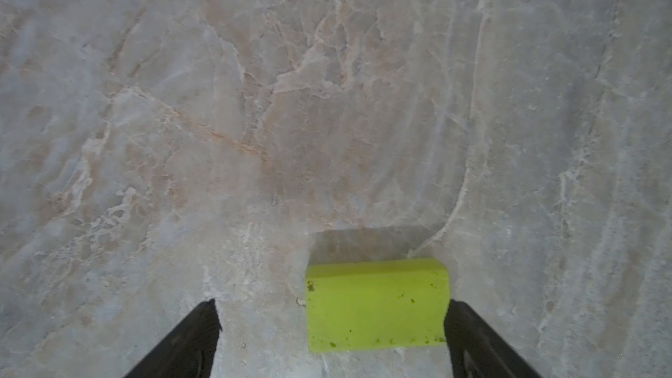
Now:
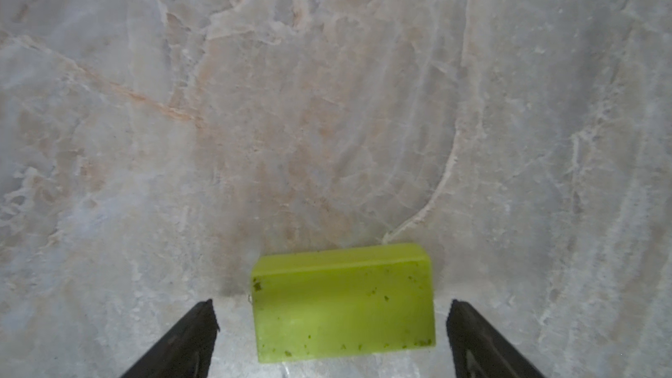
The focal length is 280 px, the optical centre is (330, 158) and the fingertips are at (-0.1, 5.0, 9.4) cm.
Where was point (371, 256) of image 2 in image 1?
[399, 267]
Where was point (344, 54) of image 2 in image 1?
[378, 107]
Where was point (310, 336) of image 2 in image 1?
[351, 331]
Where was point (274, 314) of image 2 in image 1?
[323, 311]
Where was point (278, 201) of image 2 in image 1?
[324, 220]
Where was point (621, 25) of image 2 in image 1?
[595, 90]
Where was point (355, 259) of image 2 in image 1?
[385, 269]
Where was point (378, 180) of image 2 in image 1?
[404, 206]
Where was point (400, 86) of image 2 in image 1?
[422, 132]
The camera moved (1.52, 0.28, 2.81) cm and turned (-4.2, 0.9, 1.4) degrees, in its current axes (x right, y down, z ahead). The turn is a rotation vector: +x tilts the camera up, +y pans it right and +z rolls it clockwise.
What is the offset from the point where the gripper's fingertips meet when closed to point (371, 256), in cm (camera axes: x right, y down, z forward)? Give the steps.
Match in image 1: (399, 267)
Lens distortion: small
With the camera's turn undone = (399, 267) rotated by (4.2, -0.9, -1.4) degrees = (395, 242)
Parallax in x = 395 - 371 = 24 px
Pixels from centre = 395 - 330 = 65 px
Depth = (focal length * move right - pixels from centre * move ahead) / parallax = (280 * 1.52 - 65 * 2.81) / 24 = (425.6 - 182.65) / 24 = 242.95 / 24 = 10.1 cm
Right of the camera ~ 1.5 cm
Down from the camera ~ 3.3 cm
From the fingertips = (right, down, depth) - fingertips = (1.5, 3.3, 10.1) - (-0.1, 5.0, 9.4) = (1.6, -1.7, 0.7) cm
Between the fingers? maybe
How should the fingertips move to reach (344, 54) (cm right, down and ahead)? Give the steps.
Match in image 1: (378, 107)
Lens distortion: small
With the camera's turn undone = (378, 107) rotated by (4.2, -0.9, -1.4) degrees = (373, 84)
Parallax in y = 84 - 54 = 30 px
Pixels from centre = 84 - 158 = -74 px
Depth = (focal length * move down - pixels from centre * move ahead) / parallax = (280 * 0.28 - (-74) * 2.81) / 30 = (78.4 - (-207.94)) / 30 = 286.34 / 30 = 9.5 cm
Right of the camera ~ 0.5 cm
Down from the camera ~ -3.3 cm
From the fingertips = (right, down, depth) - fingertips = (0.5, -3.3, 9.5) - (-0.1, 5.0, 9.4) = (0.6, -8.3, 0.1) cm
Between the fingers? no
